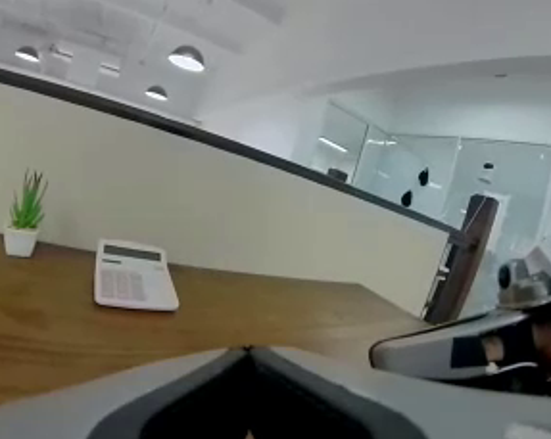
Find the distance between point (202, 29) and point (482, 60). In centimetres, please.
Just about 460.2 cm.

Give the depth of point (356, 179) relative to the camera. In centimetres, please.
The depth is 432.5 cm.

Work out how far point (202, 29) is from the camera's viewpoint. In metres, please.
4.516 m from the camera.

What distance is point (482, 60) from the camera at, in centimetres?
The camera is 163.3 cm from point (482, 60).

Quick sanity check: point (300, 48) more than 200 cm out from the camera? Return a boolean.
True

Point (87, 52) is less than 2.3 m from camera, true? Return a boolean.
False

